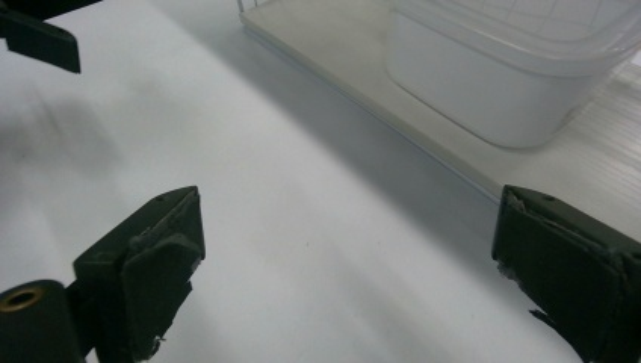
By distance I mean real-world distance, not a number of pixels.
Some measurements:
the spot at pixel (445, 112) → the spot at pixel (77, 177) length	25 cm.
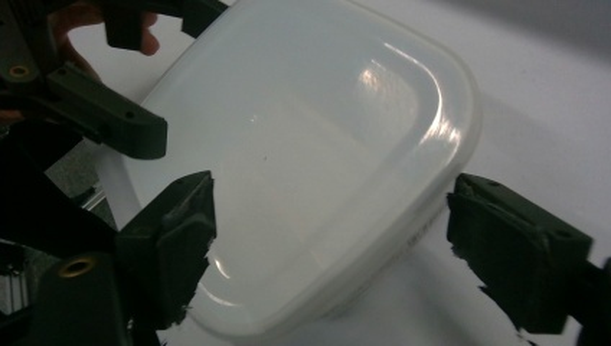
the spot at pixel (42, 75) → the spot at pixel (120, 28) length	7 cm.
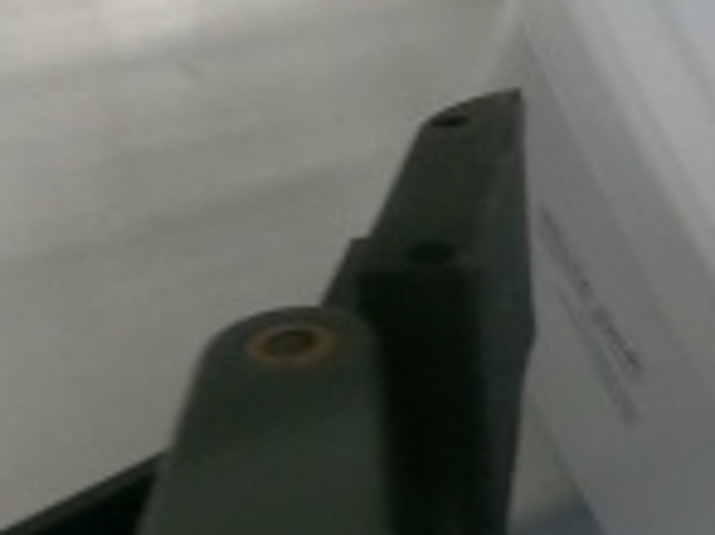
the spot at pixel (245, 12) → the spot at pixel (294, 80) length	2 cm.
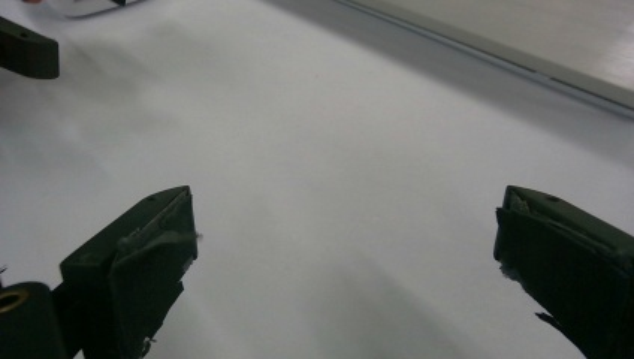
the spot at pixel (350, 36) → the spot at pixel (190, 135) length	15 cm.
